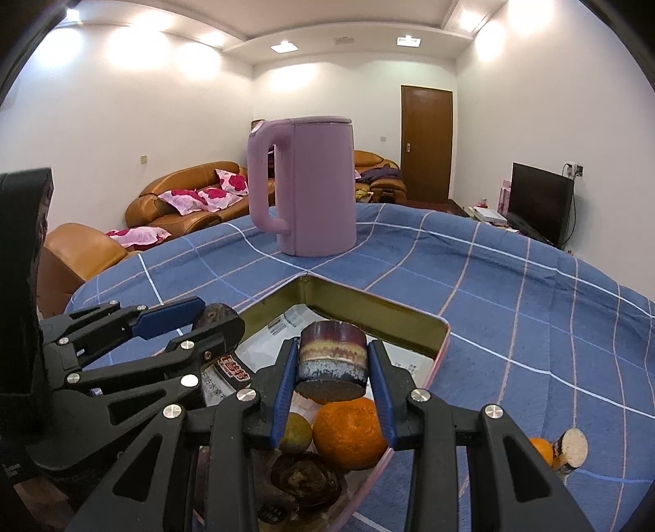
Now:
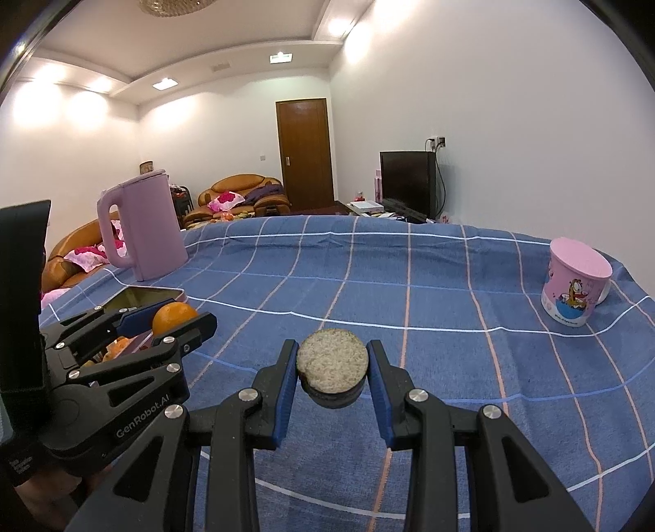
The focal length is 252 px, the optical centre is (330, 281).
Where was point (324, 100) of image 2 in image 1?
[450, 94]
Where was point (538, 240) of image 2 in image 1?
out of view
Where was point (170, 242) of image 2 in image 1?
[343, 214]
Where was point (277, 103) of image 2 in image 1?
[403, 87]
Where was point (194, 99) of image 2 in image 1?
[314, 67]
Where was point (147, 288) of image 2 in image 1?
[345, 288]
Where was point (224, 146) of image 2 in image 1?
hidden
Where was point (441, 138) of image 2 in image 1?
[579, 166]
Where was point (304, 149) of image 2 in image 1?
[425, 140]
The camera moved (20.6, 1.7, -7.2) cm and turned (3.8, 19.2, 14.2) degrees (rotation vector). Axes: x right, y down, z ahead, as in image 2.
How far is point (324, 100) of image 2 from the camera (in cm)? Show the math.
Same point in image 1: (450, 94)
Lens distortion: too large to triangulate
Depth by eye ≈ 358.8 cm
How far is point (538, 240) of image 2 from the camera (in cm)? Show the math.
Same point in image 1: out of view, so can't triangulate
Depth by eye ≈ 29.9 cm
